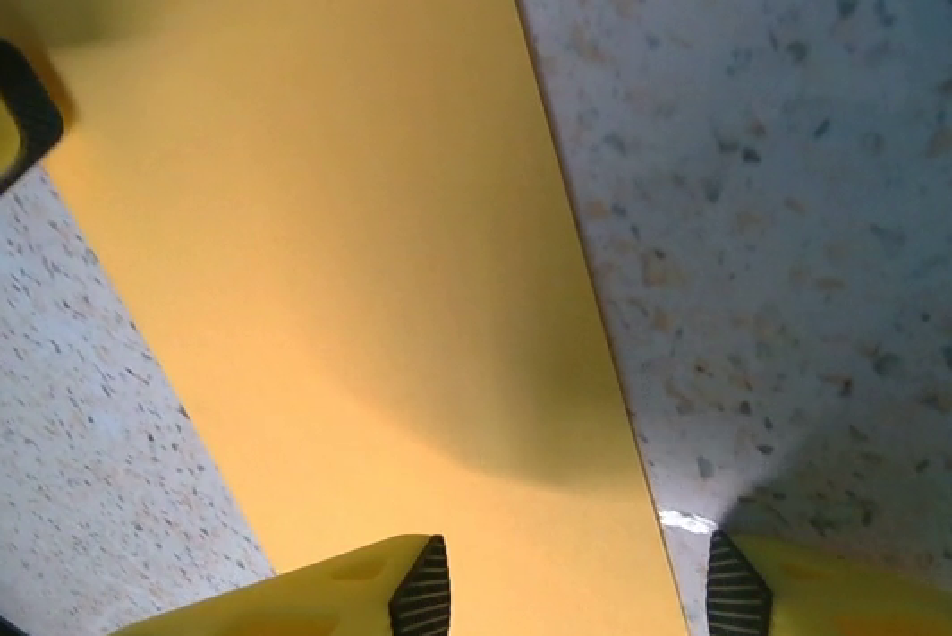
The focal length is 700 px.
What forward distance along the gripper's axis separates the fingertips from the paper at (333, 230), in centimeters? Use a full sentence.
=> The along-axis distance from the fingertips to the paper at (333, 230) works out to 2.8cm.
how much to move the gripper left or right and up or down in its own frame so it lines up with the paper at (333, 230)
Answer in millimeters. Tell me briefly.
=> Move the gripper 36mm left and 37mm up.
